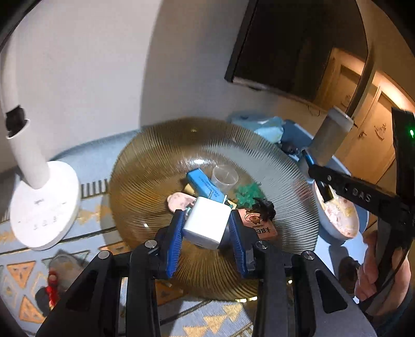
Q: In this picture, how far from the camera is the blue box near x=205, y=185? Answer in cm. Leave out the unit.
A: 22.4
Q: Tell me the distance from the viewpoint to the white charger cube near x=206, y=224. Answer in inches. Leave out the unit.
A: 4.1
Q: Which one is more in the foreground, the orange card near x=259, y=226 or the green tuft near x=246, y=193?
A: orange card
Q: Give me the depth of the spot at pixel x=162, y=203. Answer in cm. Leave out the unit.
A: 20.8
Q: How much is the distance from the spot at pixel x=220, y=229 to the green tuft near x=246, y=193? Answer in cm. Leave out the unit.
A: 14.3
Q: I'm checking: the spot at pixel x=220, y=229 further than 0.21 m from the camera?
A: no
